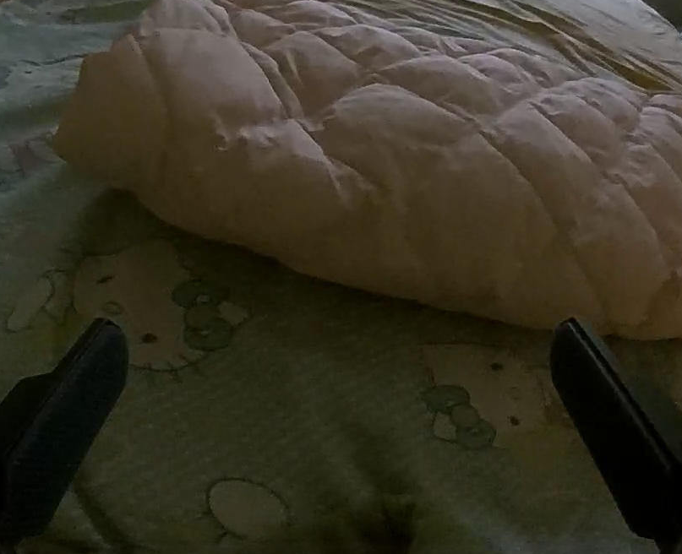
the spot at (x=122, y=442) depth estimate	8.5in
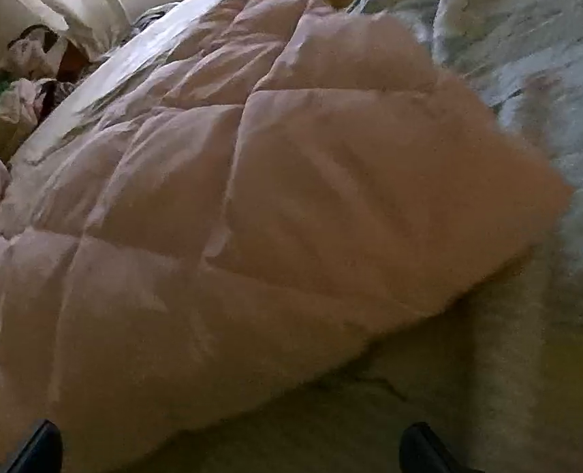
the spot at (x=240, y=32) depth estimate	8.8in
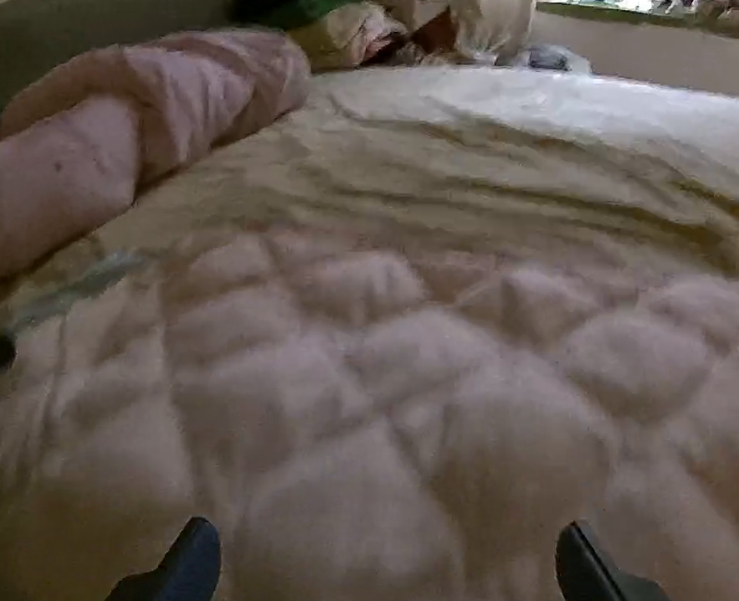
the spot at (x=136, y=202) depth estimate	30.6in
